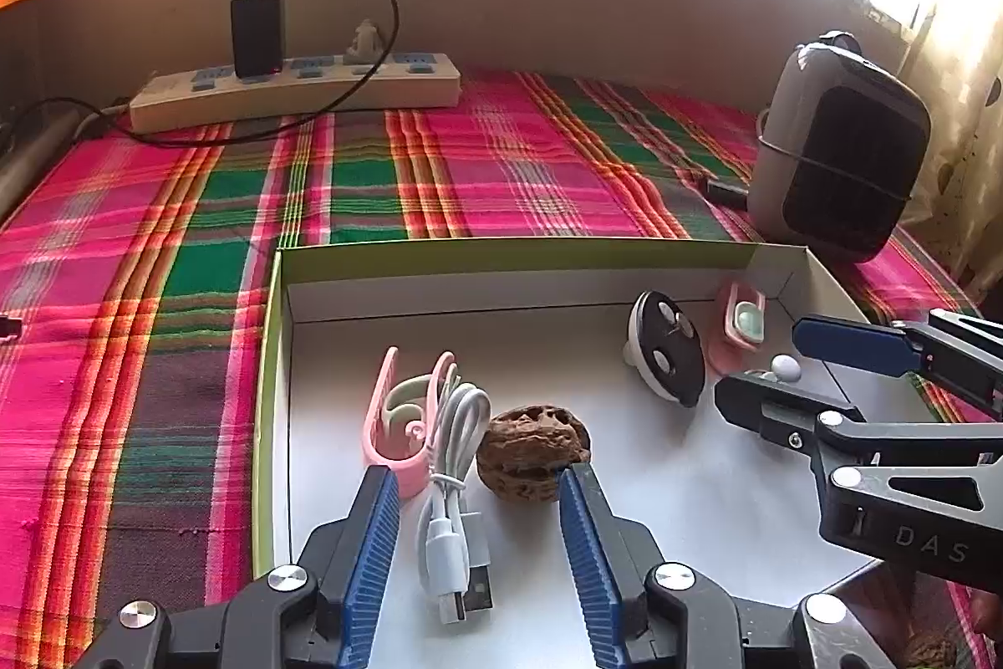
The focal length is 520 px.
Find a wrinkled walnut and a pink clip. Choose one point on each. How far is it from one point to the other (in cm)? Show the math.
Wrinkled walnut: at (526, 446), depth: about 13.5 cm
Pink clip: at (401, 416), depth: about 15.0 cm
Offset in the image plane: about 3.6 cm
Depth offset = 15.0 - 13.5 = 1.5 cm
Distance = sqrt(offset in the image plane^2 + depth offset^2) = sqrt(3.6^2 + 1.5^2) = 3.9 cm
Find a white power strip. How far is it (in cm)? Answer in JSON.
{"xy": [410, 79], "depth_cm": 34.1}
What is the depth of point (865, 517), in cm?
9.4
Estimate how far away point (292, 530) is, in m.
0.13
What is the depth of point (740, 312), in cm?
19.4
